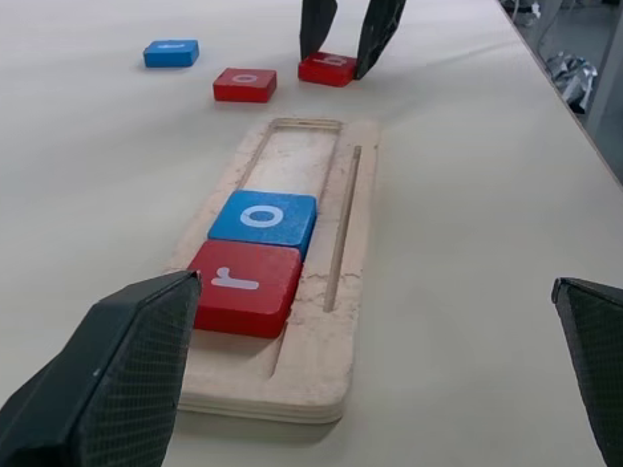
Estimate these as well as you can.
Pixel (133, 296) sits 7.8 cm from the camera.
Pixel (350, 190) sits 19.6 cm from the camera.
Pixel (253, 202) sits 17.8 cm from the camera.
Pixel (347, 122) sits 24.7 cm from the camera.
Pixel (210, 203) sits 18.8 cm from the camera.
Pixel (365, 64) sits 30.8 cm from the camera.
